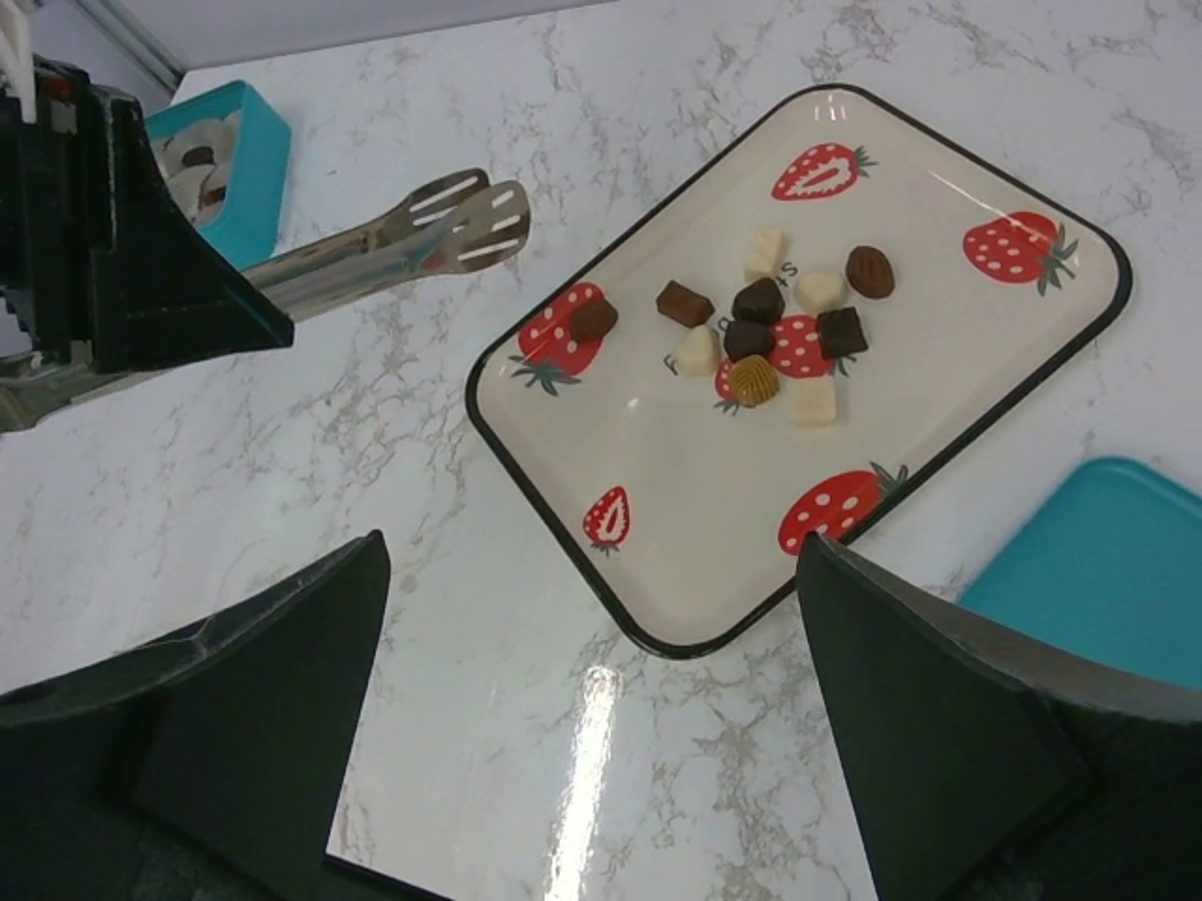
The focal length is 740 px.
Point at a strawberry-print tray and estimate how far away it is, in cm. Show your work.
Position in the image: (682, 496)
Edges: (557, 537), (1000, 170)
Size in the image = sqrt((1000 - 557)^2 + (537 - 170)^2) = 575 px
Actual size: about 35.5 cm
Distance from the camera = focal length * actual size / size in the image = 740 * 35.5 / 575 = 45.7 cm
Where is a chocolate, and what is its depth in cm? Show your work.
Position in the image: (682, 305)
Edges: (662, 294), (706, 318)
Size in the image = sqrt((706 - 662)^2 + (318 - 294)^2) = 50 px
Actual size: about 3.5 cm
Distance from the camera = focal length * actual size / size in the image = 740 * 3.5 / 50 = 51.8 cm
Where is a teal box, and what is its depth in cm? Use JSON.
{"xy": [245, 229], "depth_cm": 64.3}
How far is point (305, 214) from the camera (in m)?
0.678
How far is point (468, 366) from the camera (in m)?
0.546
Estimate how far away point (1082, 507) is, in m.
0.372
